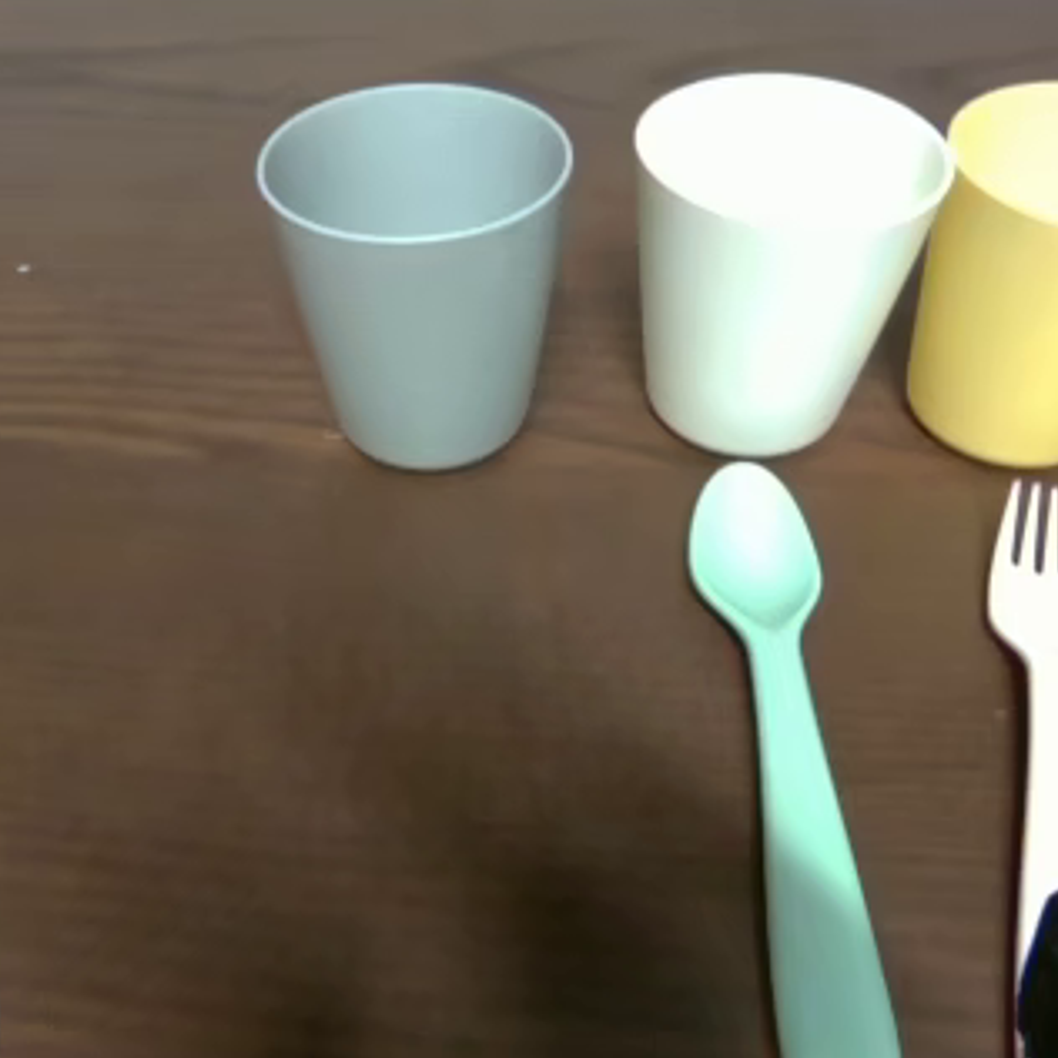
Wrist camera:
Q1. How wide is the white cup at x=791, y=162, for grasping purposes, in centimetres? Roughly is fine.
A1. 7 centimetres

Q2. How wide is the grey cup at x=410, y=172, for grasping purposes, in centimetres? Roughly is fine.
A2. 6 centimetres

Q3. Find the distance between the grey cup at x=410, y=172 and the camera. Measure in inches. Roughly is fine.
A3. The grey cup at x=410, y=172 sits about 12 inches away.

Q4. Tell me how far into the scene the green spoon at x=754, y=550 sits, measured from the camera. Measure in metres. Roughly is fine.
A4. The green spoon at x=754, y=550 sits about 0.28 metres away.

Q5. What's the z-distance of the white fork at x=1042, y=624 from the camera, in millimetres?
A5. 269 millimetres.

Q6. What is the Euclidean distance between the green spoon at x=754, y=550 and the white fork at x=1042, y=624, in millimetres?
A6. My estimate is 72 millimetres.

